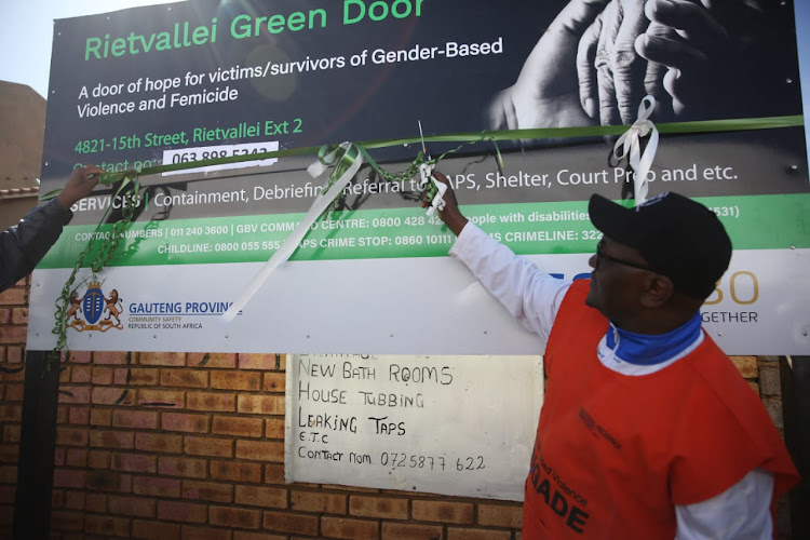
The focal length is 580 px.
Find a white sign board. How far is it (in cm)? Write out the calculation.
Position in the image: (413, 421)
Endpoints: (287, 419), (536, 426)
Apparent span = √((536 − 287)² + (426 − 419)²) = 249 px
Real span ≈ 92.7 cm
Depth = focal length × real span / apparent span = 580 × 92.7 / 249 = 215.9 cm
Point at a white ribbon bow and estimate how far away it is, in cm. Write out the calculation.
Position in the image: (301, 225)
Endpoints: (228, 322), (349, 143)
Apparent span = √((349 − 228)² + (322 − 143)²) = 216 px
Real span ≈ 52.5 cm
Depth = focal length × real span / apparent span = 580 × 52.5 / 216 = 141.0 cm
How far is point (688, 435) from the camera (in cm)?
96.5
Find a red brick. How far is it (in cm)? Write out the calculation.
Position in the image: (378, 507)
Endpoints: (349, 504), (407, 510)
Apparent span = √((407 − 349)² + (510 − 504)²) = 58 px
Real span ≈ 22.1 cm
Depth = focal length × real span / apparent span = 580 × 22.1 / 58 = 221.0 cm
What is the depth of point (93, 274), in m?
1.545
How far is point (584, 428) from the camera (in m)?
1.096
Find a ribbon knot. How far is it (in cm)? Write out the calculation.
Position in the image: (635, 148)
Endpoints: (636, 205), (645, 96)
Apparent span = √((645 − 636)² + (205 − 96)²) = 109 px
Real span ≈ 24.7 cm
Depth = focal length × real span / apparent span = 580 × 24.7 / 109 = 131.4 cm
